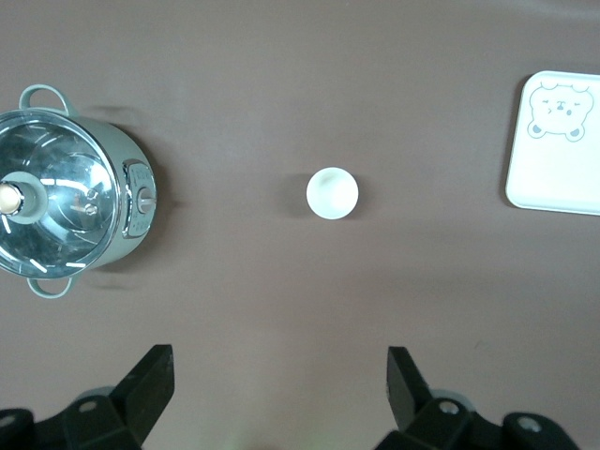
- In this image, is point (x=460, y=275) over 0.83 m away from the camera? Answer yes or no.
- No
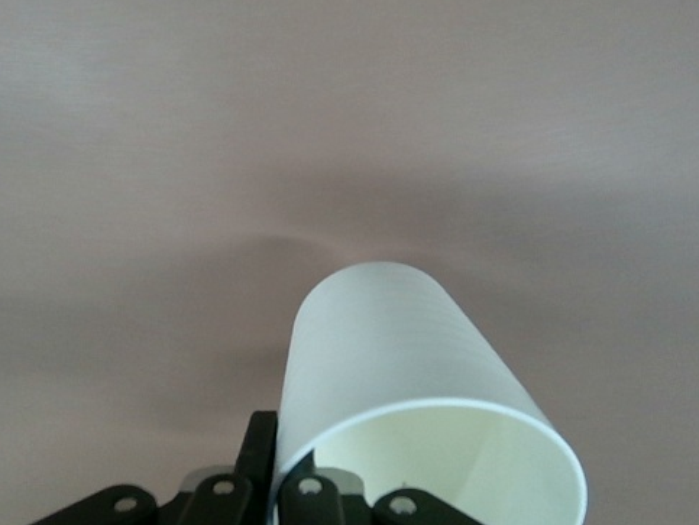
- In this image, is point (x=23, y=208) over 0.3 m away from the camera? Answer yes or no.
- No
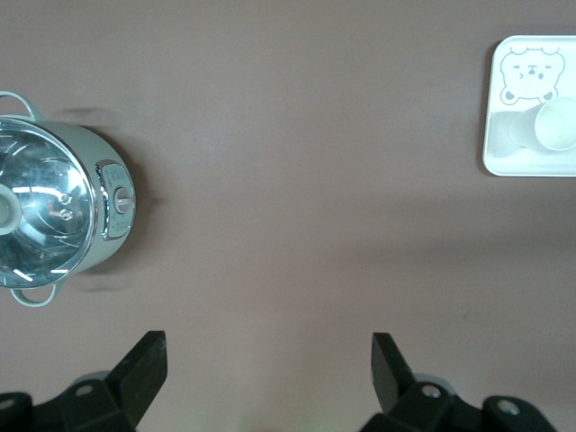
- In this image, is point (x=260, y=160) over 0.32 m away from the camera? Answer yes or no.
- Yes
